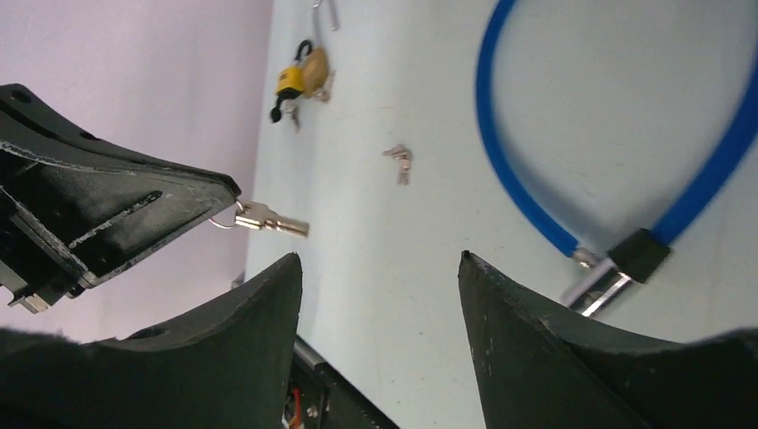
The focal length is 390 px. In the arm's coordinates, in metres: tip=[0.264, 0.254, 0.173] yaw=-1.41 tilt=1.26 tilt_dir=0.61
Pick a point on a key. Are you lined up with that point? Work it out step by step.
Key: at (273, 221)
Spot straight below the gripper: (581, 264)
Error right in the picture ≈ -0.091 m
Error up in the picture ≈ 0.025 m
Picture right, in the arm's axes = (cos(yaw), sin(yaw)) = (cos(-1.41), sin(-1.41)) = (0.160, -0.987)
Picture up, in the arm's axes = (-sin(yaw), cos(yaw)) = (0.987, 0.160)
Move = error right × picture right + error up × picture up = -0.091 × (0.160, -0.987) + 0.025 × (0.987, 0.160) = (0.010, 0.094) m
Goal = tip + move = (0.264, 0.254) + (0.010, 0.094) = (0.274, 0.348) m
Distance to move = √(0.010² + 0.094²) = 0.095 m
Lined up (within 0.02 m)? 0.095 ≥ 0.02, so no
